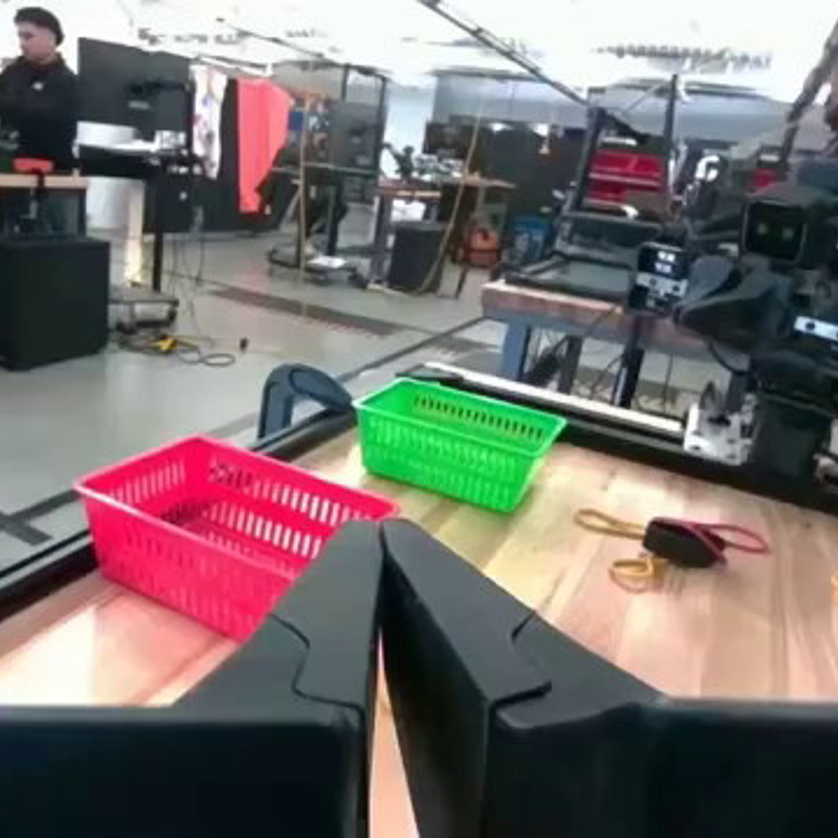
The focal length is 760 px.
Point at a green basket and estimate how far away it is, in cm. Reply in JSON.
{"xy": [457, 443], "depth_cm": 56.9}
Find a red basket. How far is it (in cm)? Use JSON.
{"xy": [187, 550], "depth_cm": 37.7}
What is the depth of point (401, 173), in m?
5.147
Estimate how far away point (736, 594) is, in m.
0.499
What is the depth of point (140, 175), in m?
4.279
